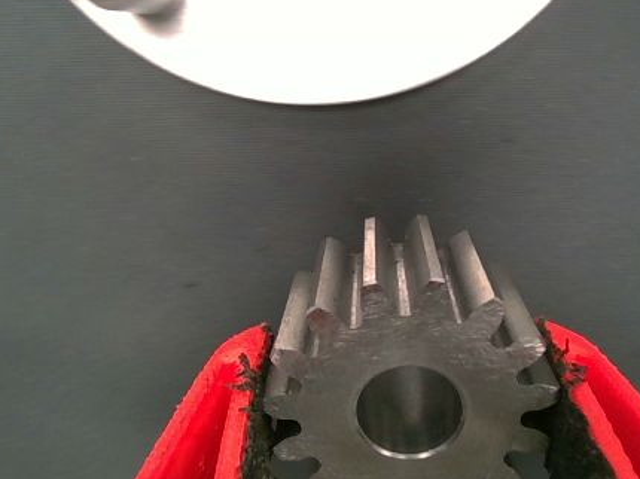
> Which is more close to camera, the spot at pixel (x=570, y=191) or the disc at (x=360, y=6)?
The disc at (x=360, y=6)
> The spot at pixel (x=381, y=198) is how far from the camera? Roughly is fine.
Approximately 136 mm
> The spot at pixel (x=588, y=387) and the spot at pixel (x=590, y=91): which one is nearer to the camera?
The spot at pixel (x=588, y=387)
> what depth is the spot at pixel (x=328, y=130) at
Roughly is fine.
Approximately 132 mm
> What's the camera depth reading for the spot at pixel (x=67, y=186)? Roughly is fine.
Approximately 140 mm
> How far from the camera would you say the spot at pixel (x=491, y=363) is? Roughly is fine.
Approximately 77 mm
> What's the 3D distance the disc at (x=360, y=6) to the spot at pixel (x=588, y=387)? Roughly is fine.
Approximately 81 mm
